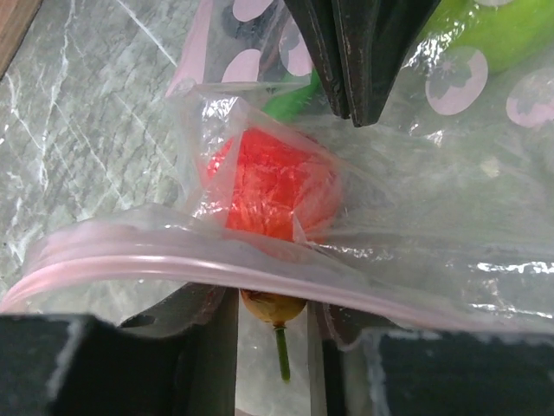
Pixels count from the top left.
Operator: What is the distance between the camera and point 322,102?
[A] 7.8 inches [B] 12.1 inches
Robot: A
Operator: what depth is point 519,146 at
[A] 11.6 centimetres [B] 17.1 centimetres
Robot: B
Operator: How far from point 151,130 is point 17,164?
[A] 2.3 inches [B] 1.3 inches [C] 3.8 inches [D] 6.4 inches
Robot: C
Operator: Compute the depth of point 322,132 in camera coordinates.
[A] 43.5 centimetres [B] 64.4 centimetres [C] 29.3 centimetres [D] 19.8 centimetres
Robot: D
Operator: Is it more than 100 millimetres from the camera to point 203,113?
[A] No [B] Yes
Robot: B
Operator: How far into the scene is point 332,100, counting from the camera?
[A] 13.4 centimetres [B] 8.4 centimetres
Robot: A
